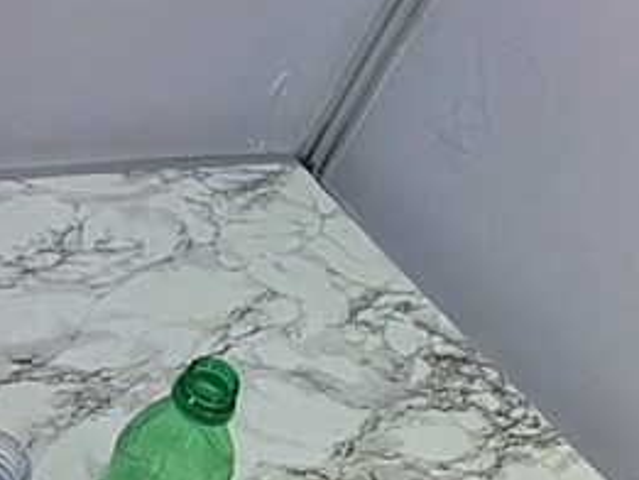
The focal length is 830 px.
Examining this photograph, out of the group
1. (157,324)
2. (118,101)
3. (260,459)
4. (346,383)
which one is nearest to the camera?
(260,459)

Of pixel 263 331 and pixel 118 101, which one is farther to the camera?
pixel 118 101

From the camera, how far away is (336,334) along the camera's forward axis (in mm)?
722

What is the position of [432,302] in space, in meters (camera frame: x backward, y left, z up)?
(-0.832, -0.114, -0.063)

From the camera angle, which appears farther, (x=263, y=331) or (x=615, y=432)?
(x=615, y=432)

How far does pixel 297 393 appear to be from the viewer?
638 mm

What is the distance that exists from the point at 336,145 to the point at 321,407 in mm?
427

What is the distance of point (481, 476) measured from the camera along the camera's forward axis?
2.127 ft

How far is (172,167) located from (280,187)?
12.3 centimetres

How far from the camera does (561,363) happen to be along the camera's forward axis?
810 mm

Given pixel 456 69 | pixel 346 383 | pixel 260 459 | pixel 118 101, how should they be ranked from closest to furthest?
pixel 260 459
pixel 346 383
pixel 118 101
pixel 456 69

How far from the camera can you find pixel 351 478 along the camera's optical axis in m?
0.587

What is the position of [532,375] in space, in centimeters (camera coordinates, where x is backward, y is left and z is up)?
(-83.3, -22.0, -14.2)

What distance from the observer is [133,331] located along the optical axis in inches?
24.01

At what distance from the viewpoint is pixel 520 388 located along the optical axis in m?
0.843

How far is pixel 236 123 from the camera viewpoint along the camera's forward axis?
877 millimetres

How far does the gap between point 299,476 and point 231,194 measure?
1.103 feet

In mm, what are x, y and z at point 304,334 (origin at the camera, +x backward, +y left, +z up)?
(-701, 13, -80)

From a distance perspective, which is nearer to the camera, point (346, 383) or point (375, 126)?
point (346, 383)

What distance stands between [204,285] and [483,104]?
35.7cm

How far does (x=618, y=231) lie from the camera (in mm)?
755

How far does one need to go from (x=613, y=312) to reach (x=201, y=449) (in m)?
0.510

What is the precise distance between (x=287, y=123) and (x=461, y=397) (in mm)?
379
